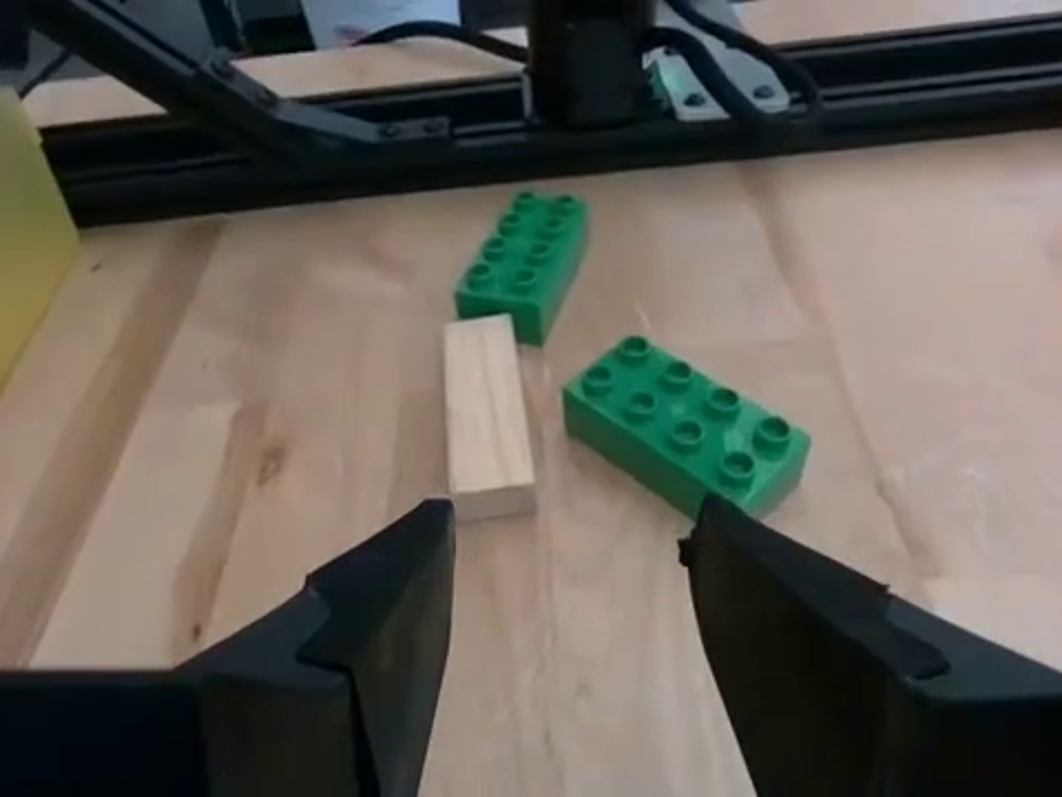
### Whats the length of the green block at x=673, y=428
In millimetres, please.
Probably 65 millimetres.

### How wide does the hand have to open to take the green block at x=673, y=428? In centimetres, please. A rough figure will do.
I'd estimate 3 centimetres.

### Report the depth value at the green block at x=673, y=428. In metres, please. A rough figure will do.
Approximately 0.19 metres.

